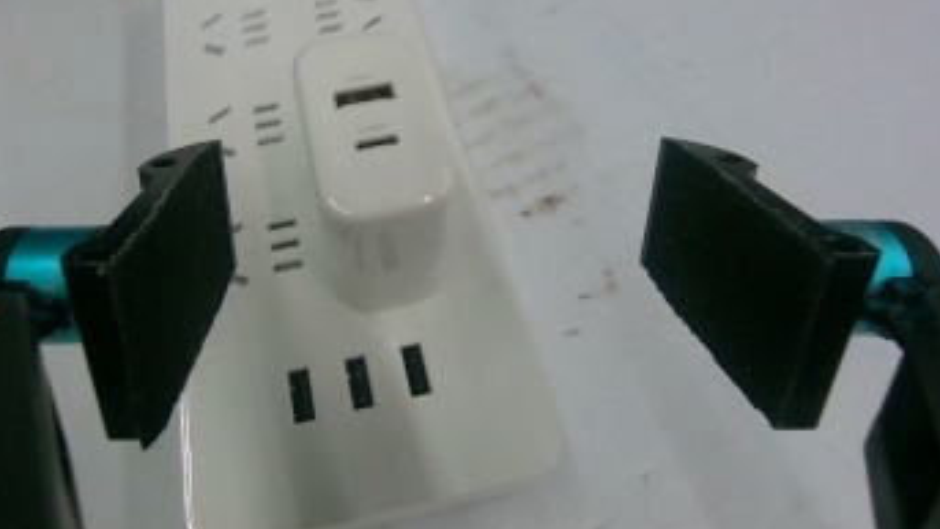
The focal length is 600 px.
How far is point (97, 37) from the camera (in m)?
0.242
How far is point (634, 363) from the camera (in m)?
0.174
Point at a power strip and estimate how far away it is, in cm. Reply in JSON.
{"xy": [368, 417], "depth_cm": 13.9}
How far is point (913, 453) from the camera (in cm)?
6.2
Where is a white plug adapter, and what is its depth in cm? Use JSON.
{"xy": [365, 80], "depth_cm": 12.6}
